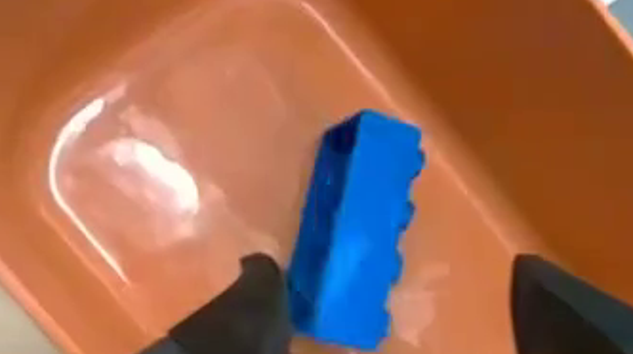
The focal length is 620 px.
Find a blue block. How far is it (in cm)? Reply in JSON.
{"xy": [359, 223], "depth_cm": 17.2}
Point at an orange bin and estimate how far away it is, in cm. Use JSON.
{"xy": [616, 82], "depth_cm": 16.1}
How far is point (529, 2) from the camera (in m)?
0.165
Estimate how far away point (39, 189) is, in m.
0.176
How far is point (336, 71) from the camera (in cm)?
20.8
